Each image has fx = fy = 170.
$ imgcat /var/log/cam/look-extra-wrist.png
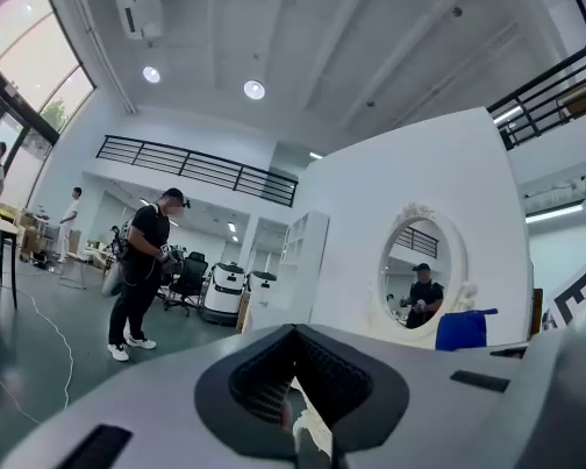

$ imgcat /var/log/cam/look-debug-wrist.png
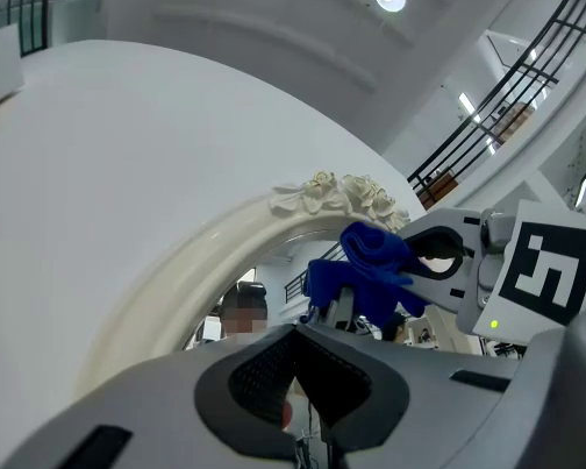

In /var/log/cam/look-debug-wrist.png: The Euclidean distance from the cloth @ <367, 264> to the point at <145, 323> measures 0.6 feet.
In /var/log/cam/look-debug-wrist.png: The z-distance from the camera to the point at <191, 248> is 0.4 feet.
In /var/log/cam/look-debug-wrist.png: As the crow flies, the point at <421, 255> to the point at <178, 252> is 0.8 feet.
